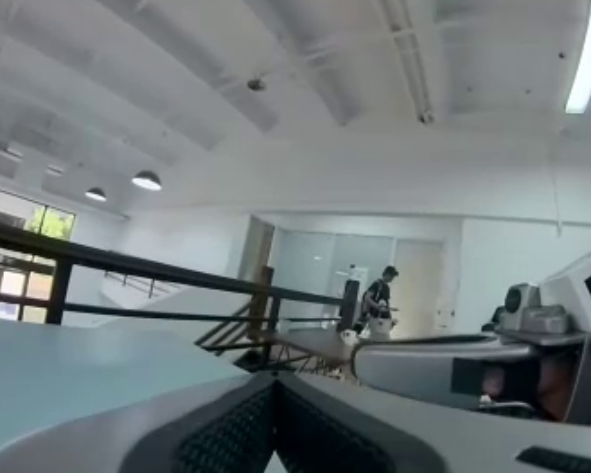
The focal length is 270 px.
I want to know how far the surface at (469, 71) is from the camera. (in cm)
256.0
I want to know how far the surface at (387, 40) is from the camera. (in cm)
251.0
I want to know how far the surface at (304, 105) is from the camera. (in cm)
386.4
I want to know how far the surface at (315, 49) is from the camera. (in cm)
282.4
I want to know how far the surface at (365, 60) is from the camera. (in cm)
286.8
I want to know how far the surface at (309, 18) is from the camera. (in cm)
253.5
